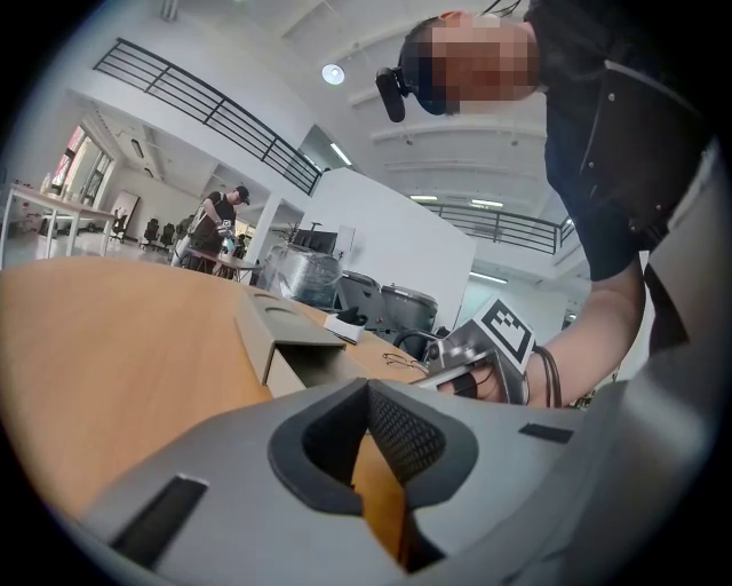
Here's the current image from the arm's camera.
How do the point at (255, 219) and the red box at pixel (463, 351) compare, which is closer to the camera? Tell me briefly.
This photo doesn't show any red box.
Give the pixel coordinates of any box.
(280, 331)
